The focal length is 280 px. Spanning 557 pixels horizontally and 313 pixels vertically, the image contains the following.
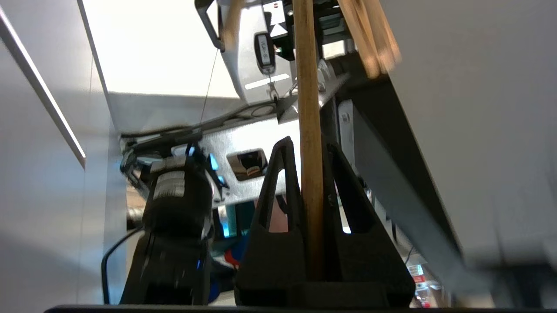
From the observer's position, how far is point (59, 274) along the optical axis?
38.8 centimetres

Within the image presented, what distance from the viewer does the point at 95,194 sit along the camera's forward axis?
1.991ft

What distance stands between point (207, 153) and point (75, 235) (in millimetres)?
302

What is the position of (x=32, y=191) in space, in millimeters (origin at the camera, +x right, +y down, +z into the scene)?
(-291, 37, 330)

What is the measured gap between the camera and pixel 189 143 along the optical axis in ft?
1.12

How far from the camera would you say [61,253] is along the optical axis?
39.9 centimetres

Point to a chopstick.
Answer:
(310,131)

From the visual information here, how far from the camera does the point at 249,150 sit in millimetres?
349

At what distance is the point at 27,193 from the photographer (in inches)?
12.53

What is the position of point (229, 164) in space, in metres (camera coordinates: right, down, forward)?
(-0.062, 0.005, 0.360)

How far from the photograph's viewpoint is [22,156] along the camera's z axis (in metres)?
0.31

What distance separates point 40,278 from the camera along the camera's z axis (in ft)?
1.10
